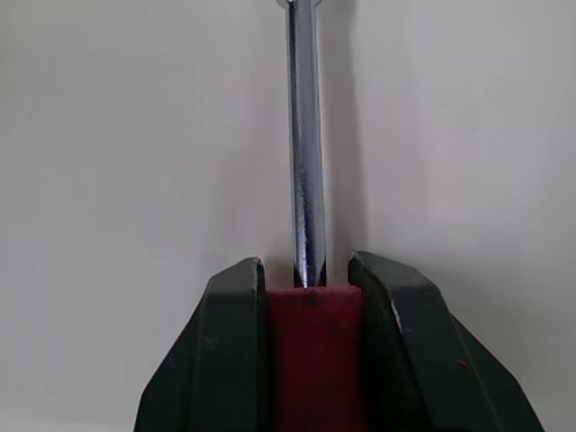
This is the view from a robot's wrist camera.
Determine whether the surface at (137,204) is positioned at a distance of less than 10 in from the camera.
yep
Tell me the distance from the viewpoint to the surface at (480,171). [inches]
about 3.9 in
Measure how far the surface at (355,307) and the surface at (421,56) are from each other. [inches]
about 2.0 in
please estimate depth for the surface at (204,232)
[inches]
about 4.1 in
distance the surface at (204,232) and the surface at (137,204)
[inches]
about 0.6 in
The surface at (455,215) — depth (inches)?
about 3.9 in
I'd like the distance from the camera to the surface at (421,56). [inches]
about 4.1 in
